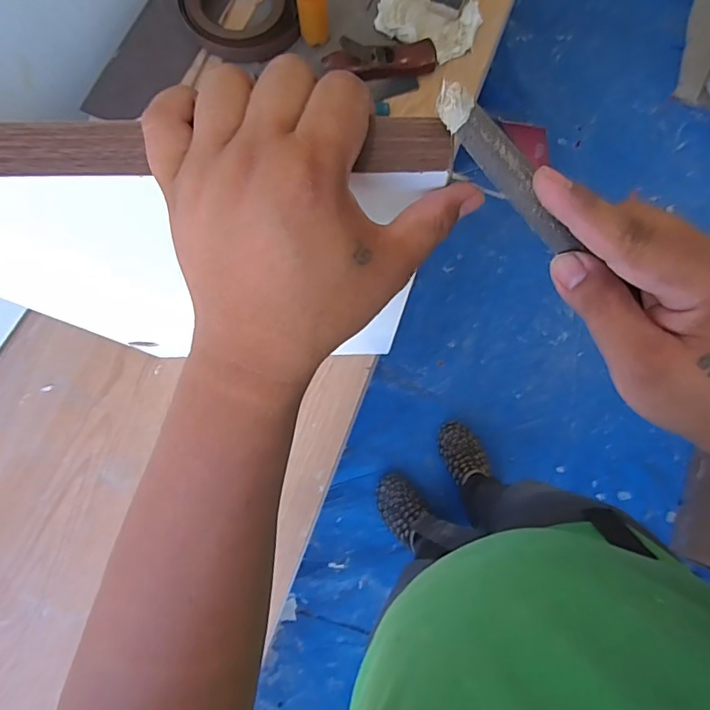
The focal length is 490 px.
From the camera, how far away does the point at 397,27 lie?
2.660ft

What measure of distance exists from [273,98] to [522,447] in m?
1.259

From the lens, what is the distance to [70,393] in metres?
0.739

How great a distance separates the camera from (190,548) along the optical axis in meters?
0.217

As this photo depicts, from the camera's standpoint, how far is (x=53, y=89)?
87.0 cm

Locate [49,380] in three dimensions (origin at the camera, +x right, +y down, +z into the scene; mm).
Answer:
(-450, 35, 733)

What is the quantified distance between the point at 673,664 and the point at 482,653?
0.088 metres

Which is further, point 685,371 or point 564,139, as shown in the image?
point 564,139

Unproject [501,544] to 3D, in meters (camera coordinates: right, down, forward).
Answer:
(0.108, 0.137, 0.372)

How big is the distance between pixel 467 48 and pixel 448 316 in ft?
2.250

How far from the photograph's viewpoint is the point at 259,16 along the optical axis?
0.828m

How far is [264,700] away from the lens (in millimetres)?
1197

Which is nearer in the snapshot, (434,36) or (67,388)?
(67,388)

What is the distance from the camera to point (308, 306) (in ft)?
0.639

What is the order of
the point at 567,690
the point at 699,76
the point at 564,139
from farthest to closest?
the point at 699,76, the point at 564,139, the point at 567,690

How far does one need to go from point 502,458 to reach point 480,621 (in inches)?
42.60

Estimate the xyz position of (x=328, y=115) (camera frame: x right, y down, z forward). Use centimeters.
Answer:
(-1.0, -9.1, 17.9)

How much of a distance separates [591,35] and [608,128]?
37.6cm

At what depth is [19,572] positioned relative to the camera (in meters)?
0.705

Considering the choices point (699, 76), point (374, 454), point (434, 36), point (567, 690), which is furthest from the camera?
point (699, 76)

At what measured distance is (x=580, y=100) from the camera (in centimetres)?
143.8

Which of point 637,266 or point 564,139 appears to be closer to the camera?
point 637,266

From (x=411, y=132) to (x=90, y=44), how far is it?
1.002 metres
